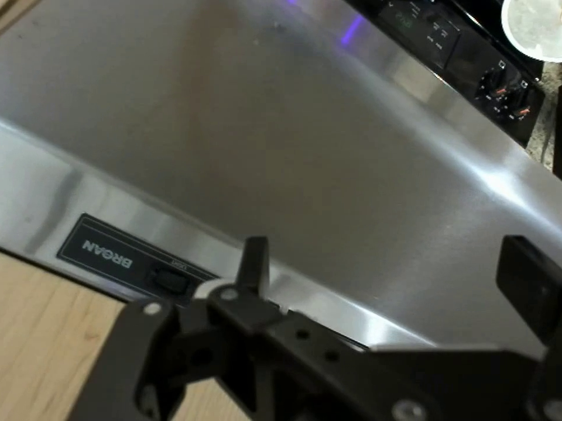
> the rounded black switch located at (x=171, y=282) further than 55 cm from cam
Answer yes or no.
no
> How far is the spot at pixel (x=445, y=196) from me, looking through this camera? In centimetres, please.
25 cm
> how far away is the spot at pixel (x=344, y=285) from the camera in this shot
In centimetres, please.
32 cm
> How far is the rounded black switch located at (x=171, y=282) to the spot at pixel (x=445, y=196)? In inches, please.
7 in
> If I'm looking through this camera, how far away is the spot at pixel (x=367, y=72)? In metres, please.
0.21 m
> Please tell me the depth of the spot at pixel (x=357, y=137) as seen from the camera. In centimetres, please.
23 cm
